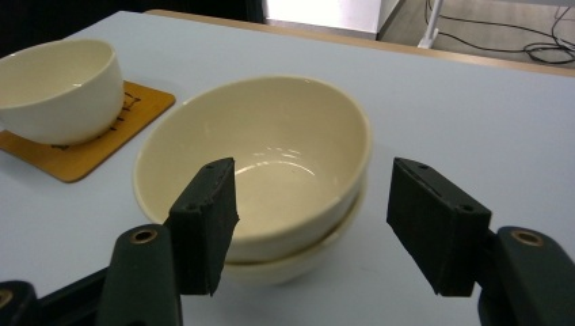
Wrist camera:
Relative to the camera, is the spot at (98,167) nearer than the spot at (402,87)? yes
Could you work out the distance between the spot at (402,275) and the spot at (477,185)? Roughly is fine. 106mm
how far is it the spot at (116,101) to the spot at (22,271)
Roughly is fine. 161mm
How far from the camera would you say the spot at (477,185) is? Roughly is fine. 238mm
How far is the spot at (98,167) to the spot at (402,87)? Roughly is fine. 329mm
